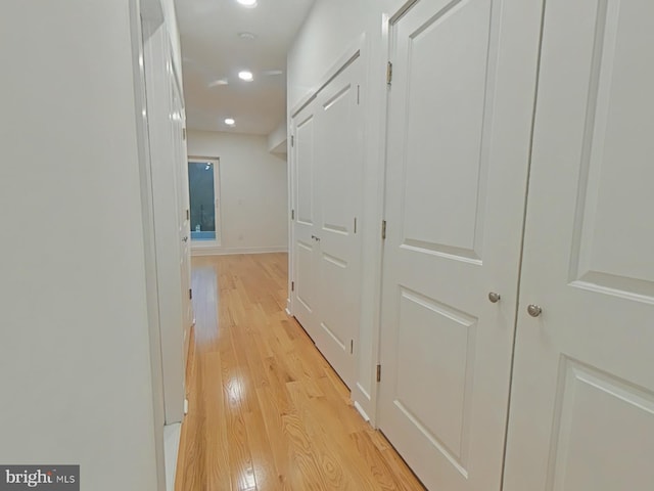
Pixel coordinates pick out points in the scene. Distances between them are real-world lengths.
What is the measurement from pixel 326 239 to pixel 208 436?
1394 millimetres

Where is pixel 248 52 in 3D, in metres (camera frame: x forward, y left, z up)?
(3.34, 0.78, 1.93)

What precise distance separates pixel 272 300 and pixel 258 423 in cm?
227

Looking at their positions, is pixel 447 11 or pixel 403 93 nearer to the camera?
pixel 447 11

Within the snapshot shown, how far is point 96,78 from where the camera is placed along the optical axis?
1.98 ft

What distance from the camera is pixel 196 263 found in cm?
627

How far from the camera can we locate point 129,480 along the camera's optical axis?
0.72 meters

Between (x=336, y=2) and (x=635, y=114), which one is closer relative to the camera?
(x=635, y=114)

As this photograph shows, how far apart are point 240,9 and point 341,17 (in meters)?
1.03

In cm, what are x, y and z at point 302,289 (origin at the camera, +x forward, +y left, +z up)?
(314, 23, -42)

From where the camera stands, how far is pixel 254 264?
6.23 meters

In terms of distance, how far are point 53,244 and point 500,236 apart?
1.05m

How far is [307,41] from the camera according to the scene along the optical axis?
8.80 feet

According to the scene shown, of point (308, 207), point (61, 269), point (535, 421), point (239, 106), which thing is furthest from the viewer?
point (239, 106)

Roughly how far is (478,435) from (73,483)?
1.11 metres

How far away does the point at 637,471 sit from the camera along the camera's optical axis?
71 centimetres

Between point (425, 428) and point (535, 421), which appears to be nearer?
point (535, 421)

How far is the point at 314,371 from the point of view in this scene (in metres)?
2.37

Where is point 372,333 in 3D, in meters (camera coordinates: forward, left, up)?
(1.77, -0.24, -0.47)

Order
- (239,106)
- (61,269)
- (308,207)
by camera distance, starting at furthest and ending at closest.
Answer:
1. (239,106)
2. (308,207)
3. (61,269)

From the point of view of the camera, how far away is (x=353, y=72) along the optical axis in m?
1.90

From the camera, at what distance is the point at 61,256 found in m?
0.46

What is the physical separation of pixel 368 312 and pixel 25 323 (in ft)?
5.22
